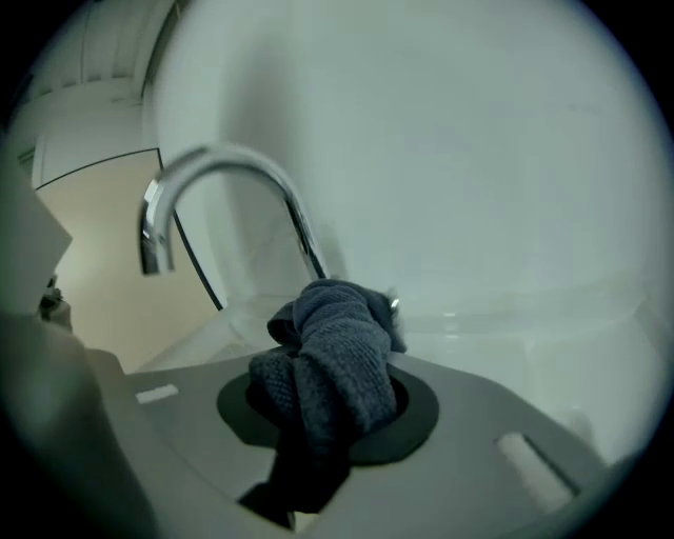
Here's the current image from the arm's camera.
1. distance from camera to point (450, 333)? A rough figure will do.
17 cm
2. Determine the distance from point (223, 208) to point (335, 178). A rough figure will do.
34 cm
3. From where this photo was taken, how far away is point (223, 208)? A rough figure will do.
36 cm
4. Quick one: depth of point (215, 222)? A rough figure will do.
41 cm
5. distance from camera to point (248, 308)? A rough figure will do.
44 cm
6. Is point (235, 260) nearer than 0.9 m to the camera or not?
yes
